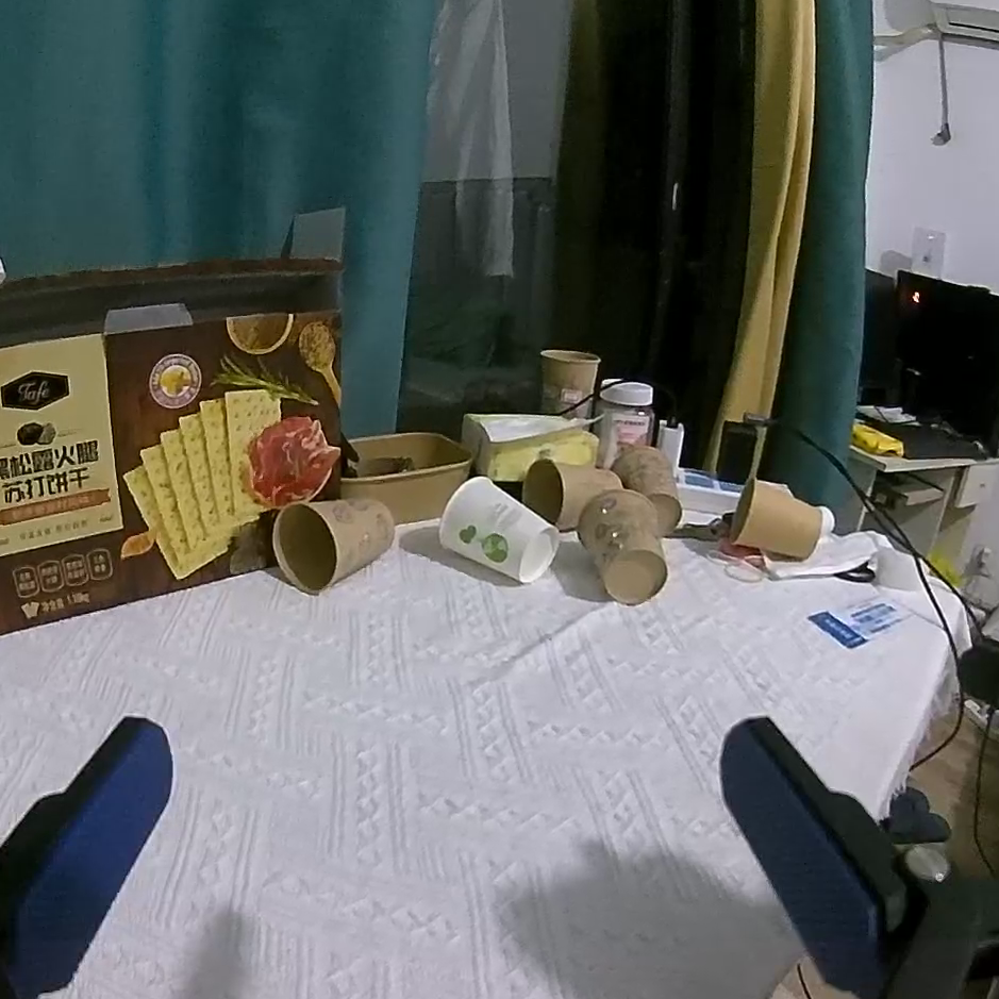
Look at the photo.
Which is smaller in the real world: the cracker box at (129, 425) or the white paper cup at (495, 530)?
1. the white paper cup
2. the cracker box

1

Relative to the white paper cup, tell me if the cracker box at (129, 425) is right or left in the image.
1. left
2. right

1

